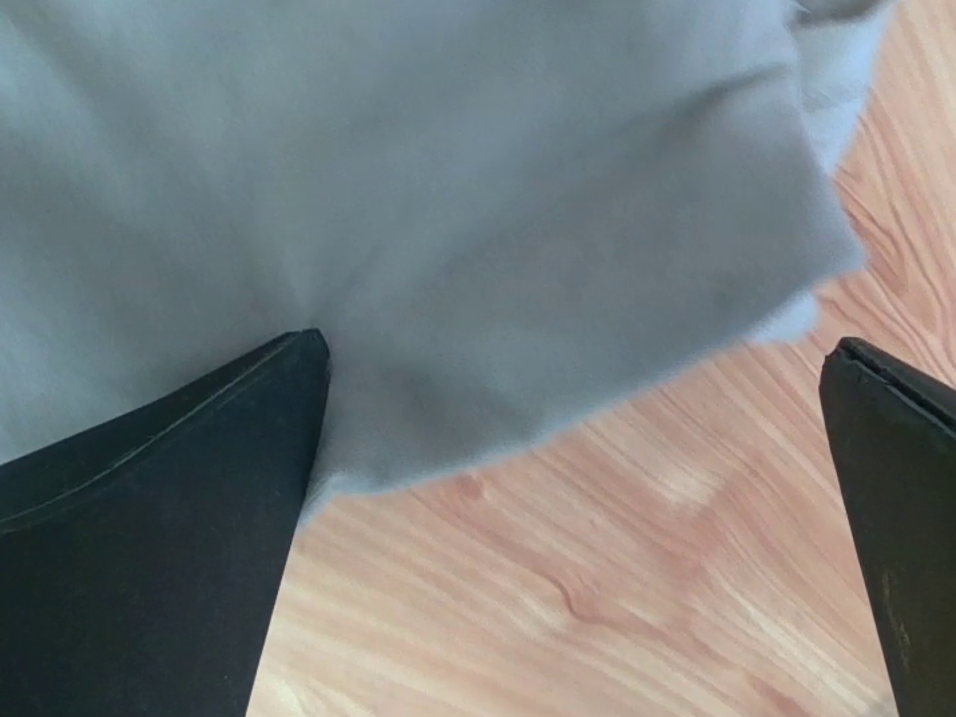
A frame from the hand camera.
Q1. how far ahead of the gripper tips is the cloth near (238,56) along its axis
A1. 22 millimeters

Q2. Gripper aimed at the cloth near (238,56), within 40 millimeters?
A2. nope

